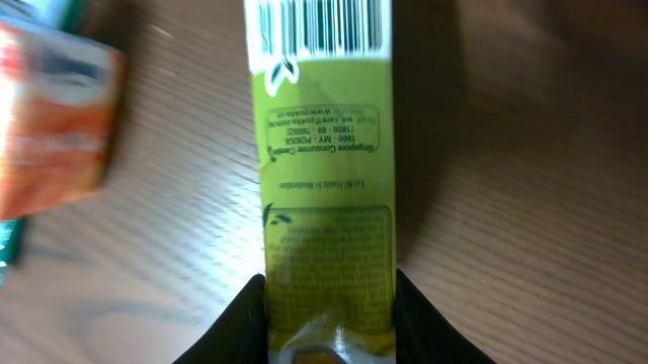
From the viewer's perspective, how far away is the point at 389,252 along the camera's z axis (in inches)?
3.01

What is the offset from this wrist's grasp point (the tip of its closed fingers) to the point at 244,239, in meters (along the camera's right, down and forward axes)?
(-0.037, -0.006, 0.065)

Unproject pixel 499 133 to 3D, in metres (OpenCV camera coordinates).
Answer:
(0.073, -0.019, 0.133)

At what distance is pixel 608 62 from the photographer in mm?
122

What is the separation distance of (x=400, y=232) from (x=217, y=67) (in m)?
0.110

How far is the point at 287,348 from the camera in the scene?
77mm

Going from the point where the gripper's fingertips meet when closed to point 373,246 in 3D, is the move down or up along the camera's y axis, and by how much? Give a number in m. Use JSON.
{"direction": "up", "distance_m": 0.020}

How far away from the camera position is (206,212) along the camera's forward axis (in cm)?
16.1

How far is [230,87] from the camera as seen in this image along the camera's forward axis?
14.7 centimetres

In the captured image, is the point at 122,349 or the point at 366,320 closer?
the point at 366,320

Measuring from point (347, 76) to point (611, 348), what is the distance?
16.8 cm

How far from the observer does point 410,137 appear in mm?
139

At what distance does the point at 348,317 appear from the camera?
0.076 meters

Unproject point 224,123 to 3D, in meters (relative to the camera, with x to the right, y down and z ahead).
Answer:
(-0.044, -0.026, 0.151)

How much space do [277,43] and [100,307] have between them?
7.39 inches

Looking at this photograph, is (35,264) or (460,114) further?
(35,264)

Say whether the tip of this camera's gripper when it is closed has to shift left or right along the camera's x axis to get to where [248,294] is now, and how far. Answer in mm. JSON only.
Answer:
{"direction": "left", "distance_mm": 17}

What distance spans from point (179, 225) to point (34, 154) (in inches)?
2.54

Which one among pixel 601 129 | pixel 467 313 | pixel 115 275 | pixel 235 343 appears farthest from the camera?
pixel 115 275

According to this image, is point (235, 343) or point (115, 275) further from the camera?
point (115, 275)

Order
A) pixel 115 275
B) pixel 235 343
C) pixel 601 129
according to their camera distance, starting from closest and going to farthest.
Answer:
pixel 235 343 → pixel 601 129 → pixel 115 275

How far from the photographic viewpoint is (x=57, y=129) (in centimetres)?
12.8

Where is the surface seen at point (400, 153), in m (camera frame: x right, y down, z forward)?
(0.034, -0.012, 0.141)

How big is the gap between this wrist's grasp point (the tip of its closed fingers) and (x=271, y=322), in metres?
0.020

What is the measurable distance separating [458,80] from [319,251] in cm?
9.7

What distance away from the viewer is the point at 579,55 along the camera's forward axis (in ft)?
0.404

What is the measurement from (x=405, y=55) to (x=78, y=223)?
185 millimetres
